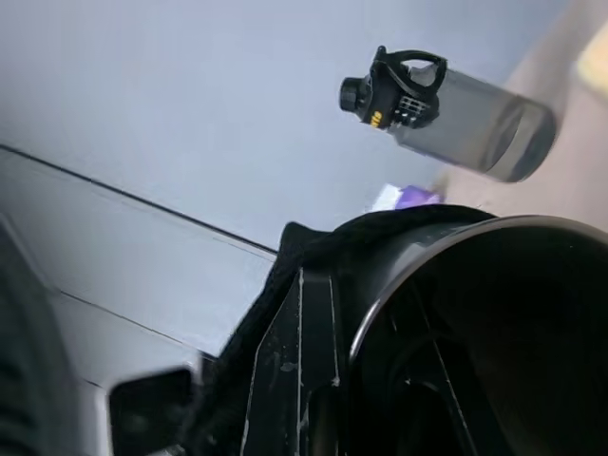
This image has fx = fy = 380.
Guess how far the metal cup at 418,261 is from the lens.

74mm

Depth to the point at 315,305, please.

72mm

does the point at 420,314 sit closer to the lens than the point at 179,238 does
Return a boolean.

True

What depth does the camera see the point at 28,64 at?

999mm

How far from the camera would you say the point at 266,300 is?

101mm

